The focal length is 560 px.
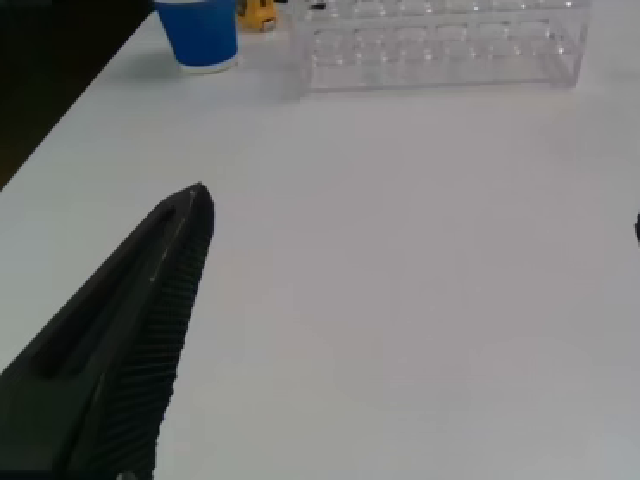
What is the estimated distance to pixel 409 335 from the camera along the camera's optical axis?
0.893ft

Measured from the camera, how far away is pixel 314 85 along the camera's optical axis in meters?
0.475

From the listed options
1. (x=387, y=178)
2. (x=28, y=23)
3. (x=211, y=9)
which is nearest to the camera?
(x=387, y=178)

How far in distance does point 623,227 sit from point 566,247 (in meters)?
0.041

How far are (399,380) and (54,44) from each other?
2844mm

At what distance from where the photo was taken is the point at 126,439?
0.079m

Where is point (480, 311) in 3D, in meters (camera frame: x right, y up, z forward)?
(0.082, -0.036, 0.278)

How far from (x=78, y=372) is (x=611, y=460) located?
0.214 metres

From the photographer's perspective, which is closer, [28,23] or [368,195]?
[368,195]

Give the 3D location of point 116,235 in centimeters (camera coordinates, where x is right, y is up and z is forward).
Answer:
(-12.5, 0.3, 35.9)

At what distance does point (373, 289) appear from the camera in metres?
0.298

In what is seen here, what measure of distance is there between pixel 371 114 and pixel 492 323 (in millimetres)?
221

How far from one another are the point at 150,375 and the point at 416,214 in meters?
0.270

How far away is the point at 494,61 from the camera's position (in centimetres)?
44.8

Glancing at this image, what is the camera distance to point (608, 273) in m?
0.287

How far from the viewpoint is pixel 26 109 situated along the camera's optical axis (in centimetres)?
217.9

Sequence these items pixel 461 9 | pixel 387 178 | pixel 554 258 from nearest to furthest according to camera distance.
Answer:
pixel 554 258, pixel 387 178, pixel 461 9

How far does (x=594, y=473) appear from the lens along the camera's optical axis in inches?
8.30

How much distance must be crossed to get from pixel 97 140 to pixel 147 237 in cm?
38.8

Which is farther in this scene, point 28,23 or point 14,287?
point 28,23

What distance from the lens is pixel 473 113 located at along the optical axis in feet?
1.388

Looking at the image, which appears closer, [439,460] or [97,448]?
[97,448]

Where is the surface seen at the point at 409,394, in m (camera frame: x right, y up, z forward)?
(0.041, -0.069, 0.248)
